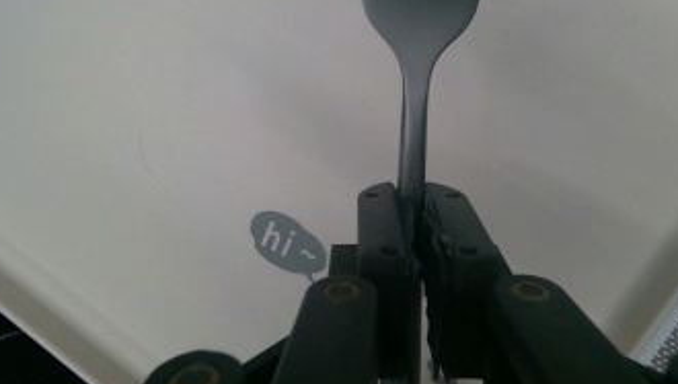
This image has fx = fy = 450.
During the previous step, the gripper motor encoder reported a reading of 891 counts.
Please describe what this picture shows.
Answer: A dark gripper holds a metallic utensil by its narrow handle above a pale surface printed with a grey speech bubble.
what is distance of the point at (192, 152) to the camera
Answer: about 17.9 cm
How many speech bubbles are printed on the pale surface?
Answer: There is one speech bubble.
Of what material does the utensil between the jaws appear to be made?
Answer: It appears to be made of metal.
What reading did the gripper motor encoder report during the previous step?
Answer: The gripper motor encoder reported 891 counts.
